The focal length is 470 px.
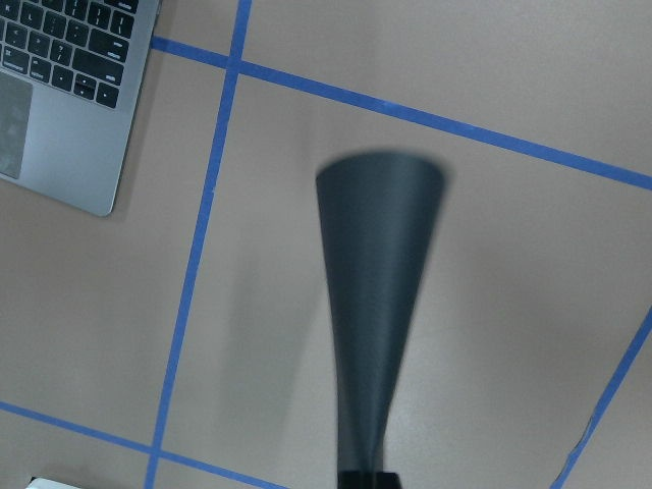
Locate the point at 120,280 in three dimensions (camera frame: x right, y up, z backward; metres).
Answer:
(-0.192, -0.035, -0.440)

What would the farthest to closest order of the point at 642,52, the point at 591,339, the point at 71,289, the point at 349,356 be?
the point at 71,289 > the point at 591,339 > the point at 642,52 > the point at 349,356

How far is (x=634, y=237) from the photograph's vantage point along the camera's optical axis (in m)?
0.380

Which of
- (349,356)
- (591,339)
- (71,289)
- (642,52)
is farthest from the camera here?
(71,289)

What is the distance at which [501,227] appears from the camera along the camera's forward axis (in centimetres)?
38.8

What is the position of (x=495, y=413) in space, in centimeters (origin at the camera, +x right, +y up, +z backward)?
(15.9, -16.0, -44.1)

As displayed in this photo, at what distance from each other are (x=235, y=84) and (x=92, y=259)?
0.212 meters

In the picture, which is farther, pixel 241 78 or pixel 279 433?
pixel 279 433

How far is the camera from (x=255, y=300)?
0.432 metres

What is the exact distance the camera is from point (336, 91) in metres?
0.369

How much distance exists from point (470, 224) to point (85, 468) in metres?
0.483

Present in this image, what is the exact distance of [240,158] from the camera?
39.3cm

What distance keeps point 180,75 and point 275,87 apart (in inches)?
3.06

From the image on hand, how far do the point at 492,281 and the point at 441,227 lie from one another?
0.216 feet

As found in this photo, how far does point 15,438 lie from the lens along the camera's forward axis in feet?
1.677

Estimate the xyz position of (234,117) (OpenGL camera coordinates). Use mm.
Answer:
(-74, 102, -383)

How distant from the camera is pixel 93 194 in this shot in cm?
40.9

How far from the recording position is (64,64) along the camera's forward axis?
0.376 meters

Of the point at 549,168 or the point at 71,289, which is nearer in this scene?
the point at 549,168

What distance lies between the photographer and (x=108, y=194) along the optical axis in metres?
0.408

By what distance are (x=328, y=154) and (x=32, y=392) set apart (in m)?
0.400

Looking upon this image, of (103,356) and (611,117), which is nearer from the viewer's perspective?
(611,117)

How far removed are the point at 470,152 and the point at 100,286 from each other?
1.161 ft
